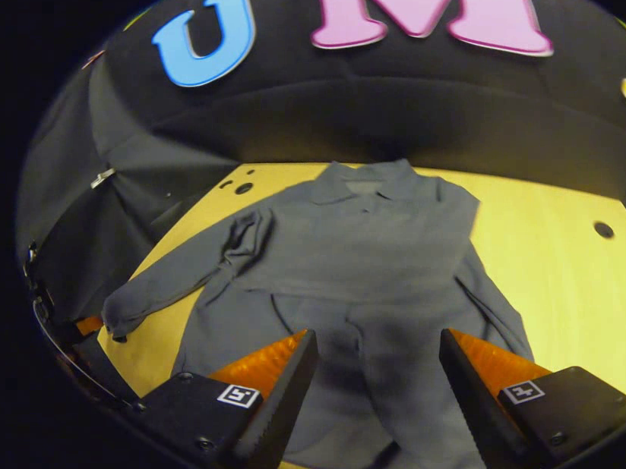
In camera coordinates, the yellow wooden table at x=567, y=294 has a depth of 0.187 m.
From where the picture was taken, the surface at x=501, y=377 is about 0.061 m away.
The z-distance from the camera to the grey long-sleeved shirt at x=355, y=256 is 0.355 m.
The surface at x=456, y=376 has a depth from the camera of 0.085 m.
